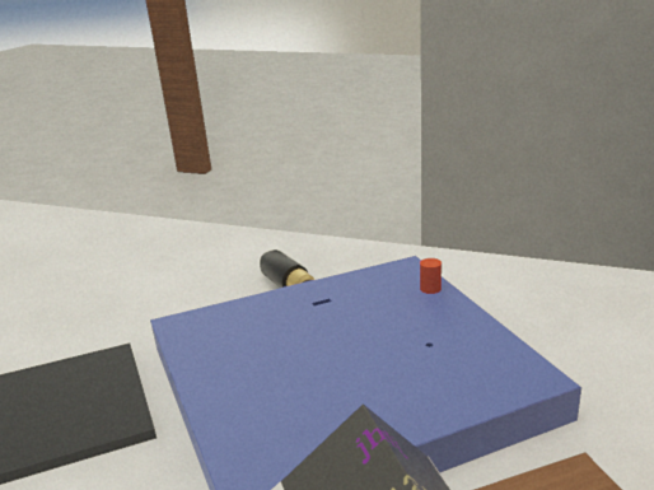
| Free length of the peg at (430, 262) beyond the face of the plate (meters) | 0.017 |
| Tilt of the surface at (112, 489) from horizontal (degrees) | 0 |
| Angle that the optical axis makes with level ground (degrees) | 24 |
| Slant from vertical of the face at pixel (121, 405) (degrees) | 90 |
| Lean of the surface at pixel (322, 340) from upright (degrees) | 90 |
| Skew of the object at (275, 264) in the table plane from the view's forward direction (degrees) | 31 |
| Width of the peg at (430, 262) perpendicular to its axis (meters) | 0.013 |
